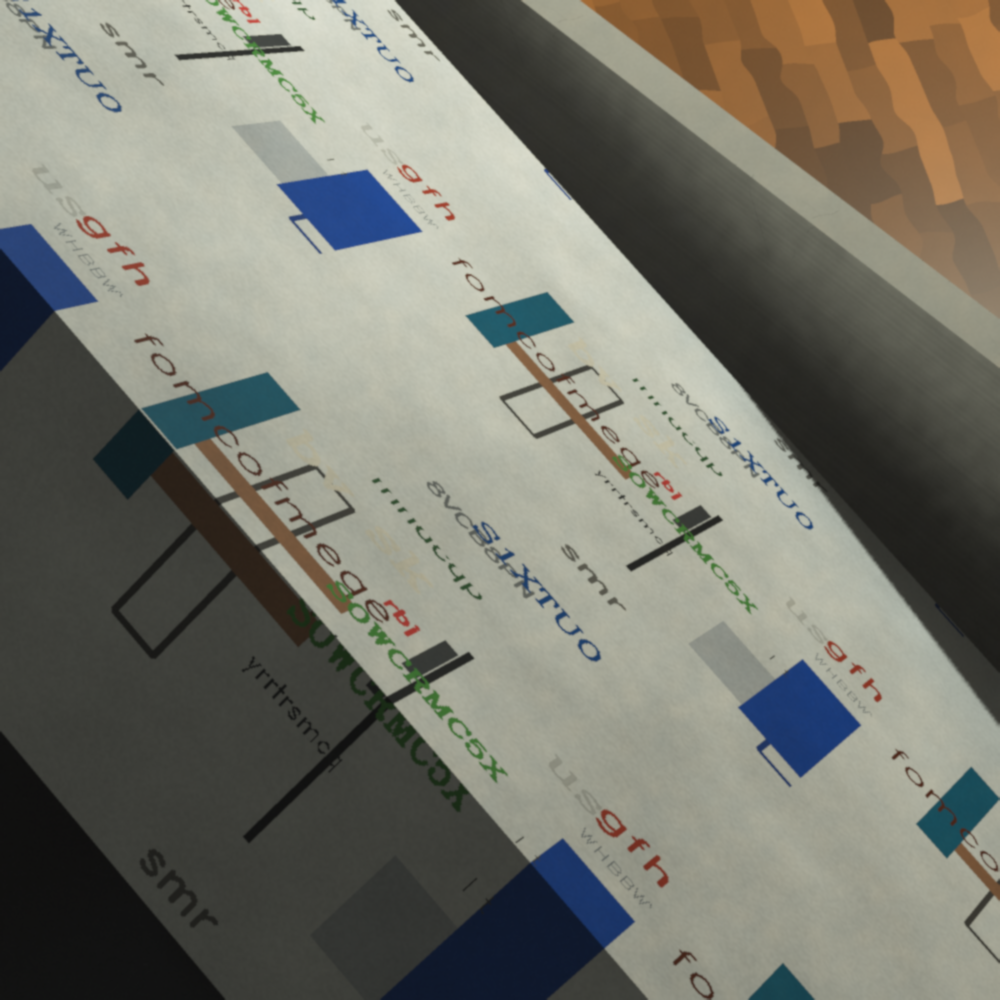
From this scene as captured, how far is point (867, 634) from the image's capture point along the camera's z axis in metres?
0.571

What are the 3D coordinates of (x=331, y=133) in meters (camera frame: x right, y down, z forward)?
(-0.031, -0.067, 0.556)

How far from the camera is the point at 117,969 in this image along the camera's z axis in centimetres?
59.7

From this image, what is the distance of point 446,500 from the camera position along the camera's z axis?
48.2cm

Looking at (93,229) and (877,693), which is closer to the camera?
(93,229)

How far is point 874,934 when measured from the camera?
48.2 centimetres

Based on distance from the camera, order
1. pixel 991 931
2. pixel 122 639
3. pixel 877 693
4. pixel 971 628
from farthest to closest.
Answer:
pixel 971 628 > pixel 877 693 > pixel 991 931 > pixel 122 639

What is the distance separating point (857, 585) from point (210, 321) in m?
0.169

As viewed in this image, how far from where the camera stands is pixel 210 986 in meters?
0.589

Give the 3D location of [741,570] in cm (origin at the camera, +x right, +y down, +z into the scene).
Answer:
(4.3, 1.3, 54.9)

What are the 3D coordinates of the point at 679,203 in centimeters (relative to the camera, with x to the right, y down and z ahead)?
(3.8, -6.3, 64.6)

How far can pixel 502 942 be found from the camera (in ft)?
1.392

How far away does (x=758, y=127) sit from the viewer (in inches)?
31.04

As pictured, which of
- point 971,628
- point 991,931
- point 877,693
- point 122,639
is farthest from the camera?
point 971,628

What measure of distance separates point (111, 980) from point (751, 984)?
0.192 meters

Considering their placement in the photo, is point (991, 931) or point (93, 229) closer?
point (93, 229)

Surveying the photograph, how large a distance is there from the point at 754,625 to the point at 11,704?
0.477 feet

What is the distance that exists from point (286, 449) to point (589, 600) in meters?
0.065

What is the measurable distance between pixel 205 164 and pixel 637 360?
4.44 inches

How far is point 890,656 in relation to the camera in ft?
1.874

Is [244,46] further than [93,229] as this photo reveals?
Yes

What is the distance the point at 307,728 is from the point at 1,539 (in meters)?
0.054

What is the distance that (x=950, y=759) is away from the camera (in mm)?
556
